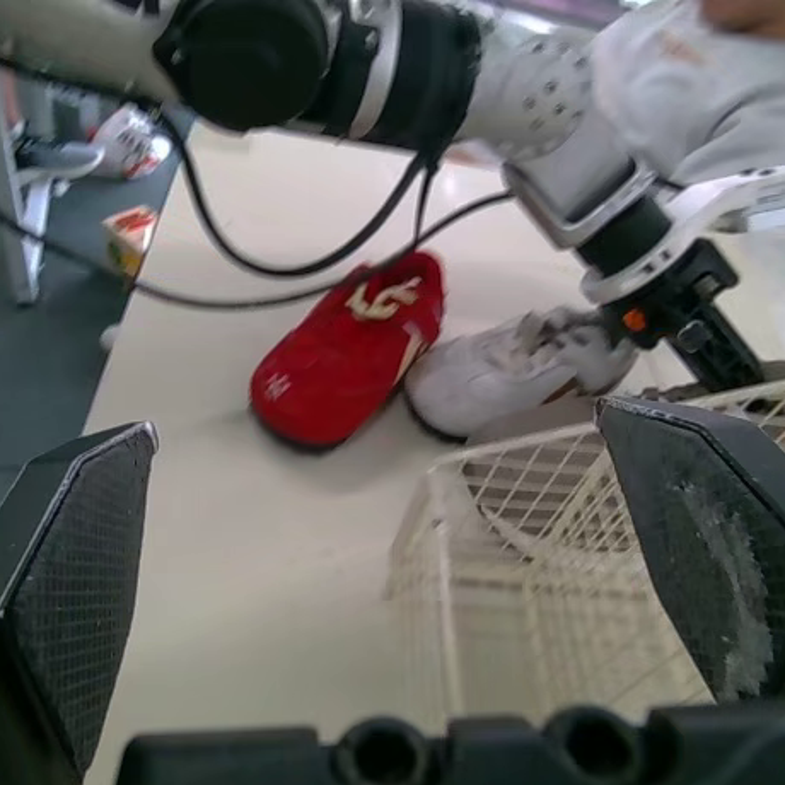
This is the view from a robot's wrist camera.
Tell me the width of the red shoe in the real world. Don't use digits. Answer: seven centimetres
What is the depth value of the basket? Don't use digits. Answer: thirty-five centimetres
please estimate depth for the red shoe
Don't use digits. Answer: thirty-seven centimetres
